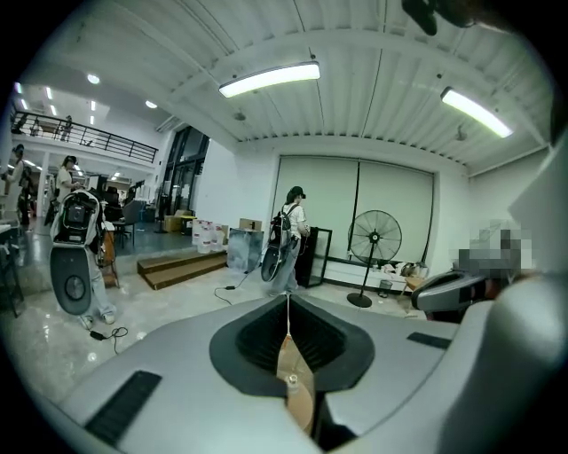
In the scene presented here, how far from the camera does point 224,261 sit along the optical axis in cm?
257.4

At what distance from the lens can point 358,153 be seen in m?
2.29

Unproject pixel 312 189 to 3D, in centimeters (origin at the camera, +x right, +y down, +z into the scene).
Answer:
(56.5, -82.7, 276.6)

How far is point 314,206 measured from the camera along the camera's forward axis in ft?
9.07

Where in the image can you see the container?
[290, 379]

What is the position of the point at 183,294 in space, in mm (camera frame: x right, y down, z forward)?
(-1310, 853, 1360)

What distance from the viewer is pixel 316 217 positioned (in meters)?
2.76

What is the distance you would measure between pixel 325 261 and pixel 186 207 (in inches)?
188.45

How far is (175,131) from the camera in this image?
441.0 centimetres

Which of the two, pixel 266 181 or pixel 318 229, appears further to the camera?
pixel 266 181

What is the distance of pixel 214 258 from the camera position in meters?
2.57

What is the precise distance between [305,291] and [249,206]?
84.40 inches

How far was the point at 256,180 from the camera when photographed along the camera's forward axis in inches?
116.19

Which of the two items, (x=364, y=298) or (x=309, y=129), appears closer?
(x=364, y=298)

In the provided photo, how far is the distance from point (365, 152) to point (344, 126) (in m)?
0.64

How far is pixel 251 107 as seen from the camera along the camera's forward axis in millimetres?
1795

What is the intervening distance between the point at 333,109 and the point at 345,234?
2.26 m

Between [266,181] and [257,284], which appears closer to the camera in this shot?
[257,284]
